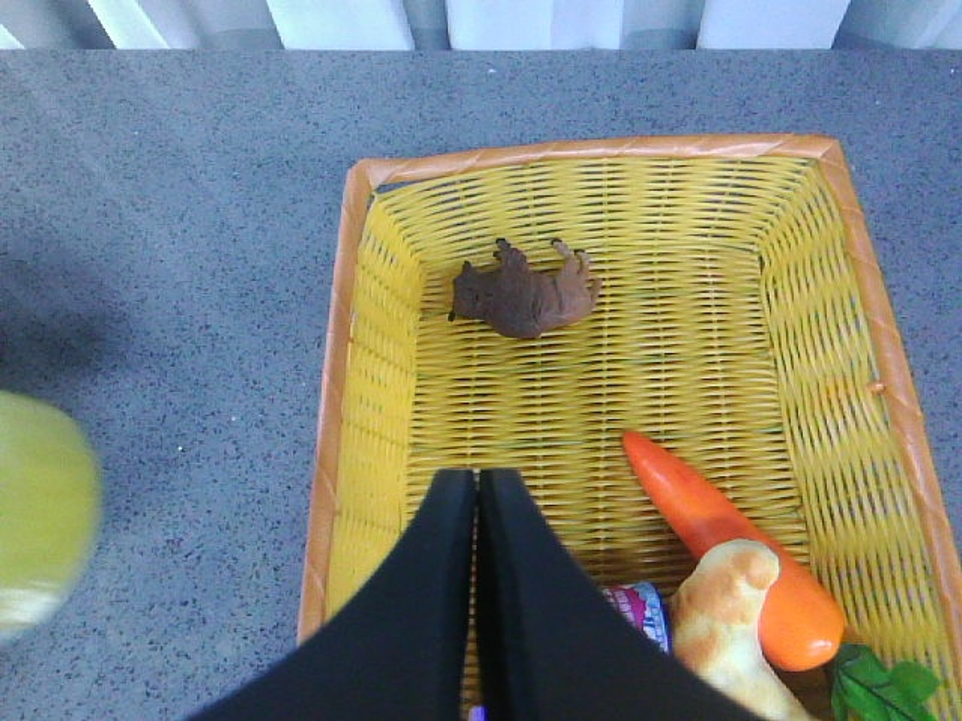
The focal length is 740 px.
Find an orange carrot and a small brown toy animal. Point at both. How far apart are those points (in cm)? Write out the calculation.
Orange carrot: pixel (795, 616), depth ≈ 34.0 cm
Small brown toy animal: pixel (523, 293), depth ≈ 43.5 cm
Difference in the image plane ≈ 19.4 cm
Depth difference = 43.5 - 34.0 = 9.5 cm
Distance = √(difference in the image plane² + depth difference²) = √(19.4² + 9.5²) = 21.6 cm
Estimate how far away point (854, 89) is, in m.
0.524
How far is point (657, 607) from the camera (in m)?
0.345
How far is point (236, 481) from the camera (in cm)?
43.3
